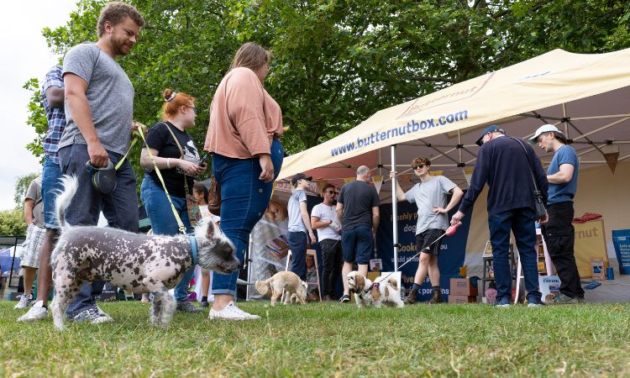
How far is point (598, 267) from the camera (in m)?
7.73
